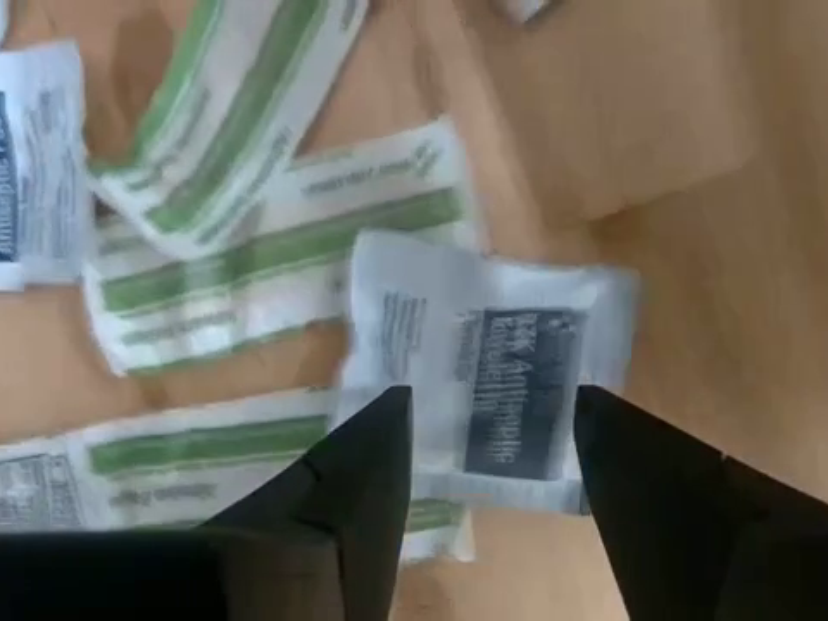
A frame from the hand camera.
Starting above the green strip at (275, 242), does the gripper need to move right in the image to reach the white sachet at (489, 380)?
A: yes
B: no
A
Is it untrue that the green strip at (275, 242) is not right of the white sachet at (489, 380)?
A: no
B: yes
A
